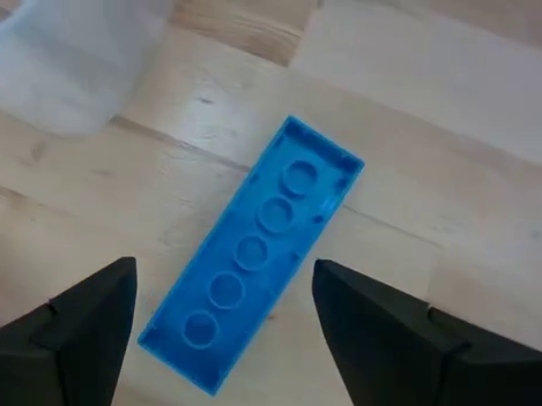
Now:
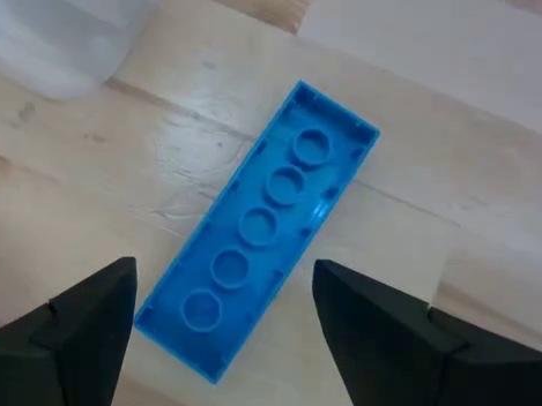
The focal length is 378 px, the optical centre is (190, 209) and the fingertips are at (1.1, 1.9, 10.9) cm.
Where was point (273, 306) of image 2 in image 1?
[268, 321]
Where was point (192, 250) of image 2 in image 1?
[191, 275]
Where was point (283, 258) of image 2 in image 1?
[275, 281]
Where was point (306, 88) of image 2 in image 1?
[296, 123]
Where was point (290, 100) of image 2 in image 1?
[281, 134]
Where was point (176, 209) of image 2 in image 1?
[177, 237]
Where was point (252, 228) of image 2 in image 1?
[246, 255]
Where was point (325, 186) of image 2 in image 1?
[312, 213]
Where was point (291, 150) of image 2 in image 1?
[282, 180]
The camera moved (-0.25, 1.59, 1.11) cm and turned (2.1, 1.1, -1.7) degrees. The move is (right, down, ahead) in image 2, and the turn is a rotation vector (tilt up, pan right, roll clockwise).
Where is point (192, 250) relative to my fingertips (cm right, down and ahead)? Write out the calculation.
Match in image 1: (191, 275)
Lens distortion: small
Corrected for the turn = (191, 275) rotated by (-2.1, -1.1, 1.7) degrees = (182, 289)
Disparity in y = 289 − 250 = 39 px
Pixels from centre = 289 − 209 = 80 px
Depth = (focal length × move down − pixels from centre × move ahead) ÷ disparity = (378 × 1.59 − 80 × 1.11) ÷ 39 = (601.02 − 88.8) ÷ 39 = 512.22 ÷ 39 = 13.1 cm
Right of the camera = (x − centre x) × depth ÷ focal length = (192 − 190) × 13.1 ÷ 378 = 0.1 cm
Down from the camera = (y − centre y) × depth ÷ focal length = (250 − 209) × 13.1 ÷ 378 = 1.4 cm
Offset = (right, down, depth) − fingertips = (0.1, 1.4, 13.1) − (1.1, 1.9, 10.9) = (-1.0, -0.5, 2.2) cm
Between the fingers? no
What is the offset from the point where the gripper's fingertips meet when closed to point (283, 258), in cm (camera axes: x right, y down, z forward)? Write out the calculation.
Match in image 1: (275, 281)
Lens distortion: small
Corrected for the turn = (275, 281) rotated by (-2.1, -1.1, 1.7) degrees = (266, 298)
Disparity in y = 298 − 258 = 40 px
Pixels from centre = 298 − 209 = 89 px
Depth = (focal length × move down − pixels from centre × move ahead) ÷ disparity = (378 × 1.59 − 89 × 1.11) ÷ 40 = (601.02 − 98.79) ÷ 40 = 502.23 ÷ 40 = 12.6 cm
Right of the camera = (x − centre x) × depth ÷ focal length = (283 − 190) × 12.6 ÷ 378 = 3.1 cm
Down from the camera = (y − centre y) × depth ÷ focal length = (258 − 209) × 12.6 ÷ 378 = 1.6 cm
Offset = (right, down, depth) − fingertips = (3.1, 1.6, 12.6) − (1.1, 1.9, 10.9) = (2.0, -0.3, 1.7) cm
Between the fingers? no
